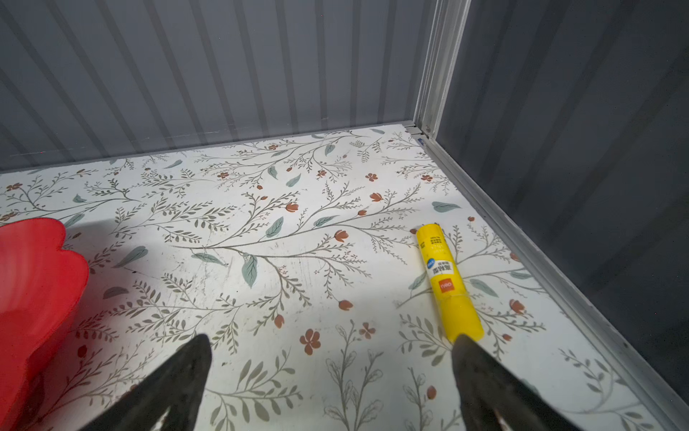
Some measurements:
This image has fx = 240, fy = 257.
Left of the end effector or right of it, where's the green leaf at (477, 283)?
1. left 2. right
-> 2
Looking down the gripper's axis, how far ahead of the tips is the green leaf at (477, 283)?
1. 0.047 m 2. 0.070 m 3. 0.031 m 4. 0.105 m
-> 4
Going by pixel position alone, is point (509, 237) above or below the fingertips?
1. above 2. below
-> 1
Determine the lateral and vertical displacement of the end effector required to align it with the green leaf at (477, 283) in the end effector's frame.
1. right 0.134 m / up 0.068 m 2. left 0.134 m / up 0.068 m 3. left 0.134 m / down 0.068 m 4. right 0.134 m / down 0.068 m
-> 4
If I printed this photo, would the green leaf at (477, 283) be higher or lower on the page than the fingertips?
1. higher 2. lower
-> 1
